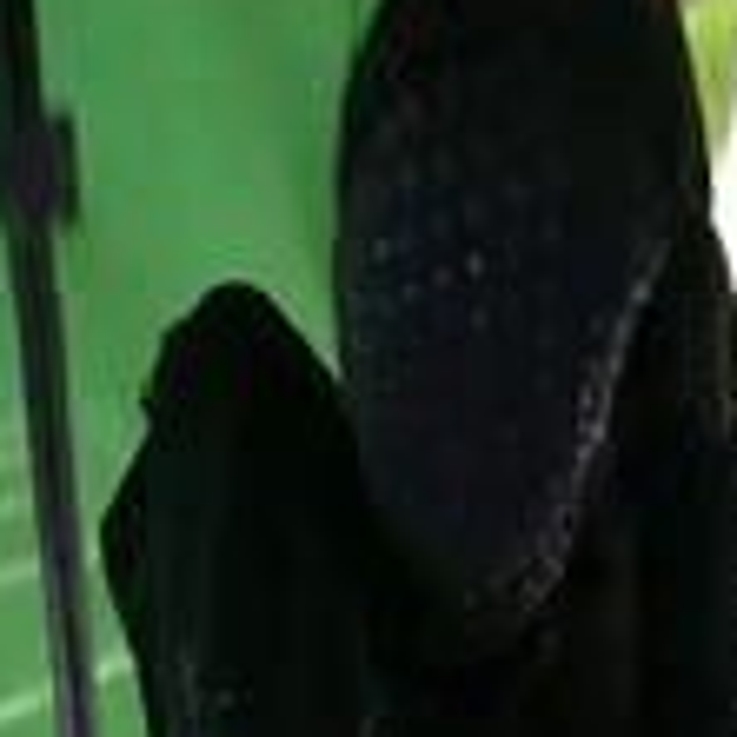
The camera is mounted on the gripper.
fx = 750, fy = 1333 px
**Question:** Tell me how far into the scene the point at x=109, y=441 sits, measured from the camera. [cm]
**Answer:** Roughly 110.0 centimetres from the viewpoint.

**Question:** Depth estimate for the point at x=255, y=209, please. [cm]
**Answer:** The depth is 113.6 centimetres.

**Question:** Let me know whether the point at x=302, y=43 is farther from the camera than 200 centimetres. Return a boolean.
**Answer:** False

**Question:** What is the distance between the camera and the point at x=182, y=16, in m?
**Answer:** I'd say 1.087 metres.

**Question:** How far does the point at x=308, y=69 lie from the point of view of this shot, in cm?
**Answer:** I'd say 115.0 centimetres.

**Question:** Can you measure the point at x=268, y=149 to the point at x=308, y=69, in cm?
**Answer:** 9.1 centimetres or so.

